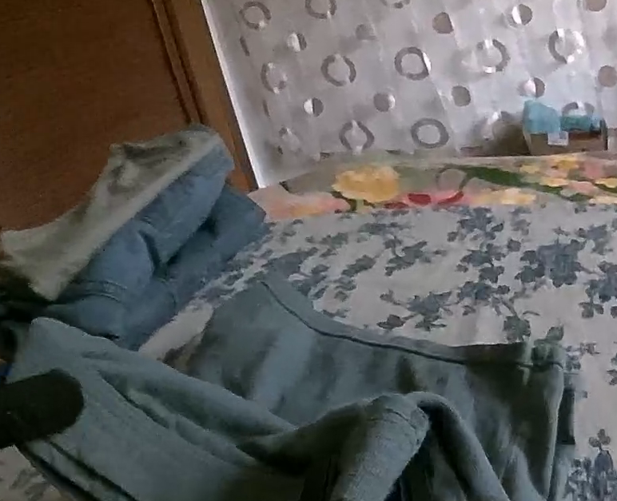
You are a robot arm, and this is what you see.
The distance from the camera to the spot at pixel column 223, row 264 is 472 millimeters.
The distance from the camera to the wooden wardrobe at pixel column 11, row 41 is 824 millimeters.
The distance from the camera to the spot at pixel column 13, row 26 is 822 millimeters.
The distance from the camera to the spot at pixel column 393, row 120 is 2063 millimeters.
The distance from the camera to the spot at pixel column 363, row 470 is 99 millimeters.
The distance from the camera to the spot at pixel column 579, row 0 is 1534 millimeters.
